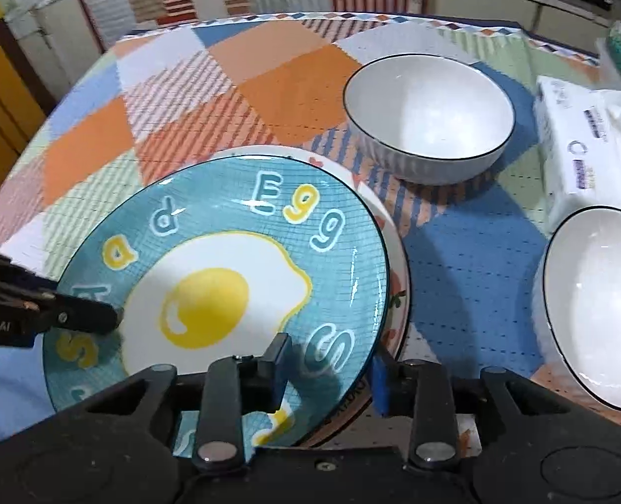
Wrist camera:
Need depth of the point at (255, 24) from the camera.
About 427 mm.

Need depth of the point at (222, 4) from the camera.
About 1072 mm.

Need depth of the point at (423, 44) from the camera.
About 356 mm.

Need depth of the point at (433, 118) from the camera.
About 262 mm.

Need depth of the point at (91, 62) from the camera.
About 1368 mm.

